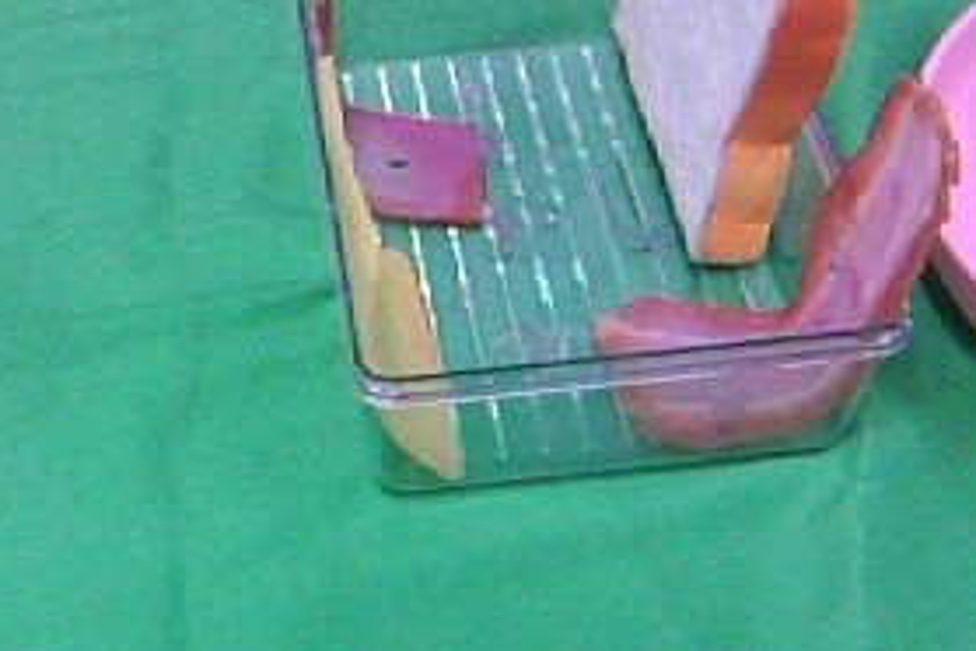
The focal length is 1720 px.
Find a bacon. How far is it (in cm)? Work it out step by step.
Position in the image: (883, 211)
Opposite edges: (642, 427), (958, 171)
Size in pixels = √((958 - 642)² + (427 - 171)²) = 407 px
Physical size ≈ 9.6 cm
Depth = focal length × physical size / size in pixels = 1720 × 9.6 / 407 = 40.6 cm
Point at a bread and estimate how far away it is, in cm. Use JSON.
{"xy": [736, 5], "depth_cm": 44.7}
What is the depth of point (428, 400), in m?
0.413
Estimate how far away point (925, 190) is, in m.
0.395
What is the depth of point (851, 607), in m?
0.417
